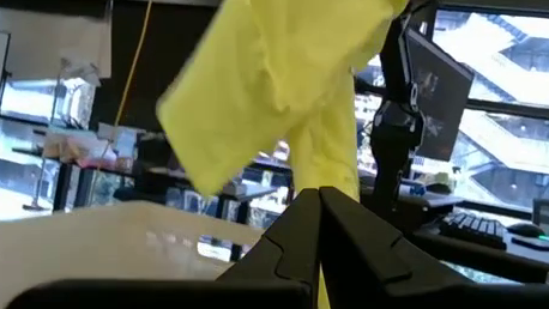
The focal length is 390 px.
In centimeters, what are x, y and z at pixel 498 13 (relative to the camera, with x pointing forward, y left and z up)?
(315.6, -186.1, 117.3)

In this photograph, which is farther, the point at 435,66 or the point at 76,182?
the point at 76,182

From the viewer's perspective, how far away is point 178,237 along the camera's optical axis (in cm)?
55.8

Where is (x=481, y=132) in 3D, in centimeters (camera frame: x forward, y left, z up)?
(325.3, -174.6, 18.9)

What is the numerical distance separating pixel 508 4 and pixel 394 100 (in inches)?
121.66

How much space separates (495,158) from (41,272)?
3.515 metres

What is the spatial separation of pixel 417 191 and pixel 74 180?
243.5 cm

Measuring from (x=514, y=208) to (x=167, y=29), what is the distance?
3408 millimetres

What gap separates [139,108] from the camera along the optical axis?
3574 mm

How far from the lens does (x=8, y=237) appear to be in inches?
14.96

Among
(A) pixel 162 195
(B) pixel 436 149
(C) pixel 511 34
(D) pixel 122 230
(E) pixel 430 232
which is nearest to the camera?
(D) pixel 122 230

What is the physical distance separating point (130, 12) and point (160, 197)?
6.865ft

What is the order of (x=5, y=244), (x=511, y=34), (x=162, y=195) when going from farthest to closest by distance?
(x=511, y=34)
(x=162, y=195)
(x=5, y=244)

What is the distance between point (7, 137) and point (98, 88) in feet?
3.424

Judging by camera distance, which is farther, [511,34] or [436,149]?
[511,34]

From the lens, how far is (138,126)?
3566mm

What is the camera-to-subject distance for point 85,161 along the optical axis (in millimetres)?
2370

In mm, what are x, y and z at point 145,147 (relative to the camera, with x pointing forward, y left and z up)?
(3293, 1095, 58)

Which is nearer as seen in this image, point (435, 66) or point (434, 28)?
point (435, 66)

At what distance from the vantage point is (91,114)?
3655 mm

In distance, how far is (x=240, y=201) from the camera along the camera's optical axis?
222.7 centimetres

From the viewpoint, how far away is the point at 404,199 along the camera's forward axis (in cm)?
109.1

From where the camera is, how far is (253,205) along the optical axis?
243.9 cm
